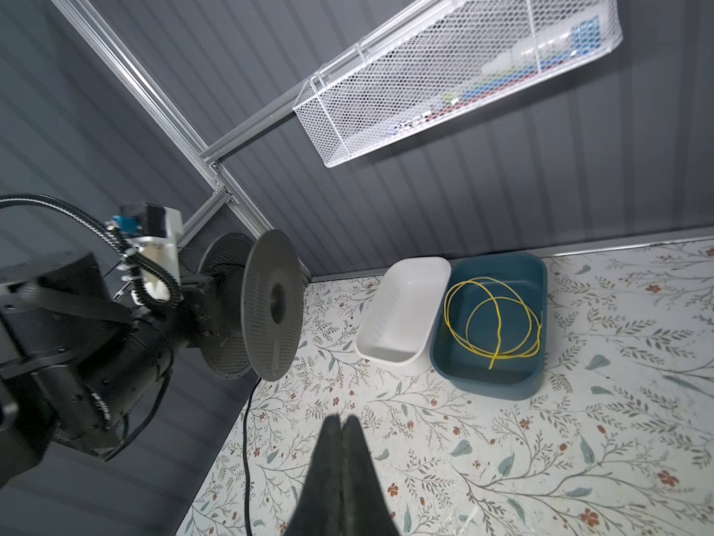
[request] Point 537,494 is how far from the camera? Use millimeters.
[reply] 390 mm
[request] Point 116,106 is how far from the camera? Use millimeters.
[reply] 643 mm
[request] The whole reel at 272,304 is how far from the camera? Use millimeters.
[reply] 417 mm
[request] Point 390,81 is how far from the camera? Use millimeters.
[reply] 394 mm
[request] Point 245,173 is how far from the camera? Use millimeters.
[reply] 798 mm
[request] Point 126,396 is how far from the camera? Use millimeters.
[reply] 226 mm
